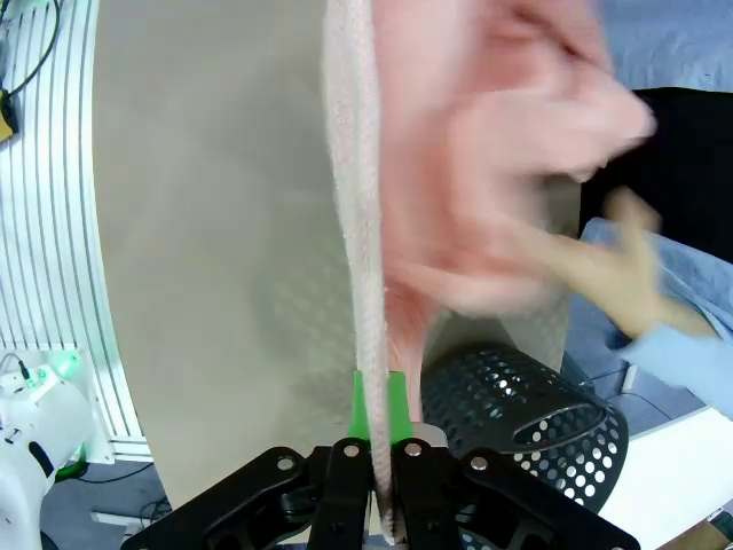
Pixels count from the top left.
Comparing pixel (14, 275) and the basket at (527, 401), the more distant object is pixel (14, 275).
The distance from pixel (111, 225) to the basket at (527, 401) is 471 mm.
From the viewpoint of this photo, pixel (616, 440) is 381 mm away.
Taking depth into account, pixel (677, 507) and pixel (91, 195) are 1542 mm apart.
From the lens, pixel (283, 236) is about 444 mm away.
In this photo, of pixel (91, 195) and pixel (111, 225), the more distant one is pixel (91, 195).
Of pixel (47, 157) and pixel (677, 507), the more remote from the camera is pixel (677, 507).
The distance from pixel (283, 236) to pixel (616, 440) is 437 mm.
